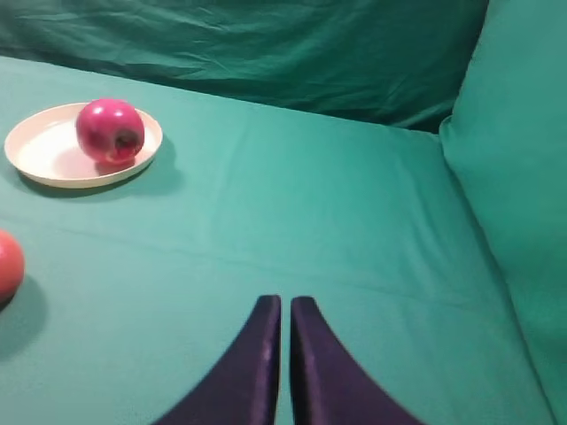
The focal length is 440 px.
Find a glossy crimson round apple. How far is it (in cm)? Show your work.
Location: (109, 124)
Edges: (109, 98), (109, 164)
Size in the image = 164 - 98 = 66 px
True size ≈ 7.7 cm
Distance from the camera = focal length · true size / size in the image = 440 · 7.7 / 66 = 51.3 cm
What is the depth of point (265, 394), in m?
0.07
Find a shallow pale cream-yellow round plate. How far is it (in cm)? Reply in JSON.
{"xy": [42, 148], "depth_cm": 56.9}
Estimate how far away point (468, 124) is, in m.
0.63
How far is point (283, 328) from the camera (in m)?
0.41
